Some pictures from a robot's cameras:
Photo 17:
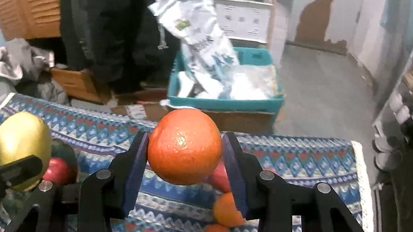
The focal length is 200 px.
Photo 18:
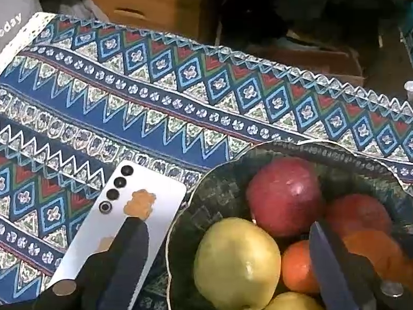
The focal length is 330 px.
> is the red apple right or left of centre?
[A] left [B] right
B
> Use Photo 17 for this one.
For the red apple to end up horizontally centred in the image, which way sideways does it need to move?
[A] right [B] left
A
